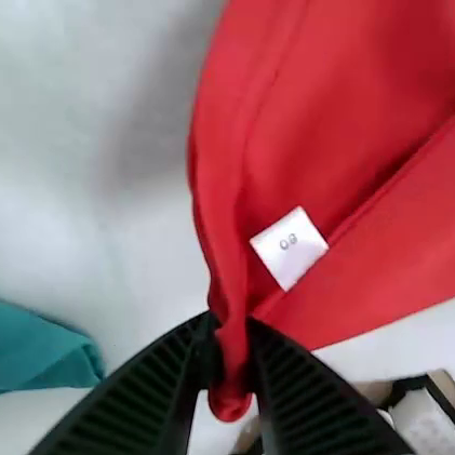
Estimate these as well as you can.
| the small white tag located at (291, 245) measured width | 2.2 centimetres |
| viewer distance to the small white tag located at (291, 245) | 16.5 centimetres |
